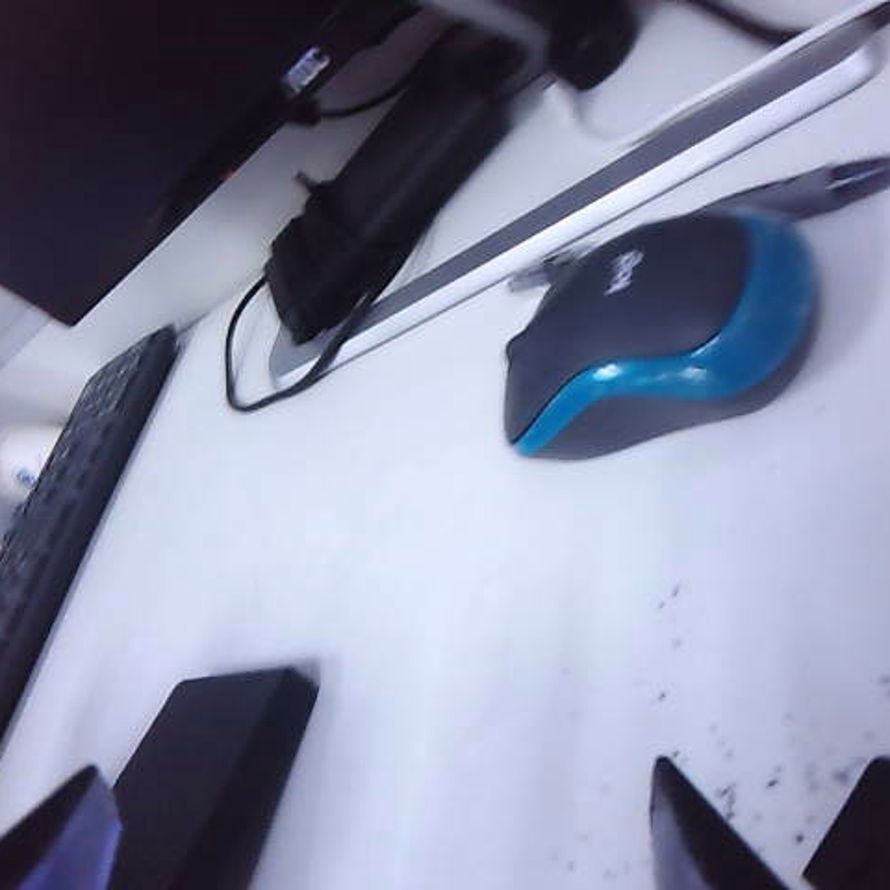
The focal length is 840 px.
1. How much farther forward along the approach axis is the blue-black mouse than the fingertips? [cm] Tell me briefly.
Approximately 12 centimeters.
2. what in-plane offset gets the end effector aligned with the blue-black mouse in the wrist cam view
[cm] Answer in a sentence.
Shift it 6 centimeters to the right and 0 centimeters up.
